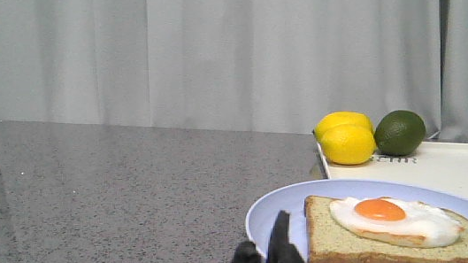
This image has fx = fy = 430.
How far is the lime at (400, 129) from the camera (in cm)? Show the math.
Physical span ≈ 6.7 cm
Edge pixels: (400, 110), (400, 155)
Span in the image = 155 - 110 = 45 px
Depth = focal length · physical span / span in the image = 430 · 6.7 / 45 = 64.0 cm
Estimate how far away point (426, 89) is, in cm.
75.9
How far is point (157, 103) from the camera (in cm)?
77.4
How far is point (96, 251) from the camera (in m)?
0.35
